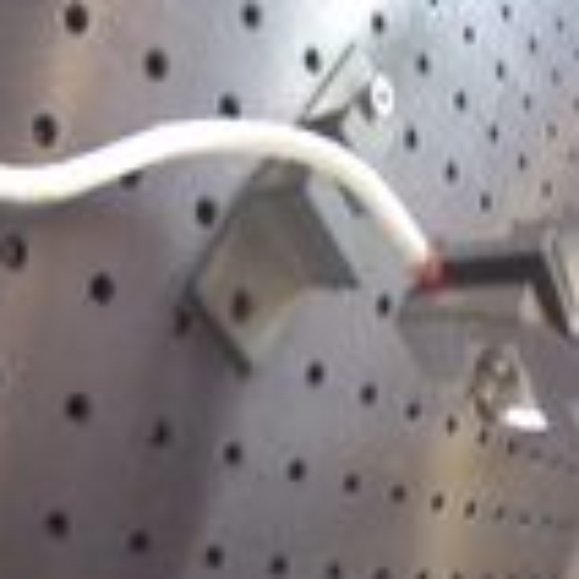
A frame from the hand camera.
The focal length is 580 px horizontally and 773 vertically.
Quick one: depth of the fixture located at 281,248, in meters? 0.177 m.
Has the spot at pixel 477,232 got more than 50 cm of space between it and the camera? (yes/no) no
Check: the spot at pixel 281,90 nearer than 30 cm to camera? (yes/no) yes
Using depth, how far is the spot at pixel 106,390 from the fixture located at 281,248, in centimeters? Around 6.2 cm.
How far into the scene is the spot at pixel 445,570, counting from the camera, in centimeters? Roughly 23.3 cm.
